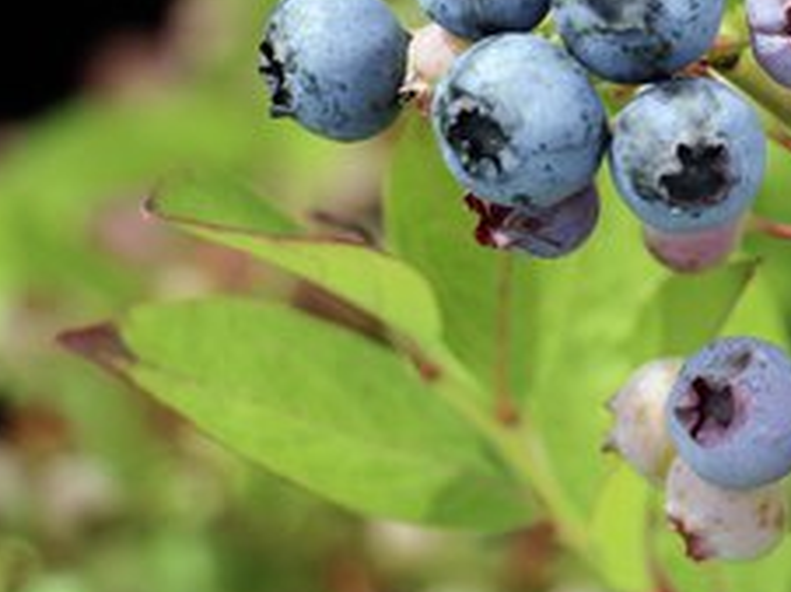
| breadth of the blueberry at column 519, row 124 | 0.013 m. |
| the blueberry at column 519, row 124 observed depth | 0.286 m. |
